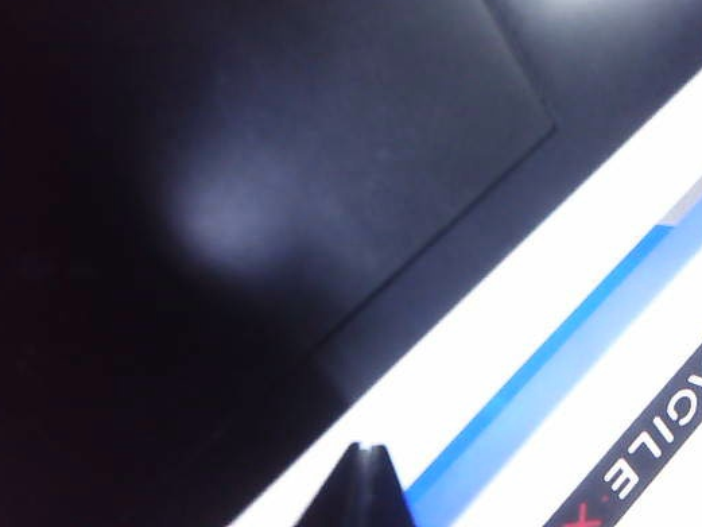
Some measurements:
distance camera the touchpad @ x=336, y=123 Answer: approximately 3 inches
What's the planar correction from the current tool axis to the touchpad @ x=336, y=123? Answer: 0 inches to the left; 2 inches up
